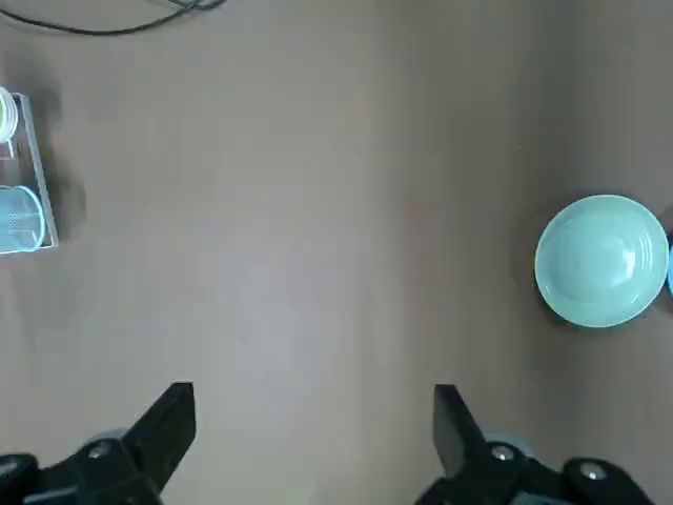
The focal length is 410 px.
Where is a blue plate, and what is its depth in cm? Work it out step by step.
Pixel: (602, 255)
Opposite edges: (601, 195), (601, 326)
Apparent size = 326 - 195 = 131 px
Real size: about 17.8 cm
Depth = focal length * real size / apparent size = 410 * 17.8 / 131 = 55.7 cm
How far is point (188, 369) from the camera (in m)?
0.65
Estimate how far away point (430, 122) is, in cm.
58.5
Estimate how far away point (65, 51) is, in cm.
59.7
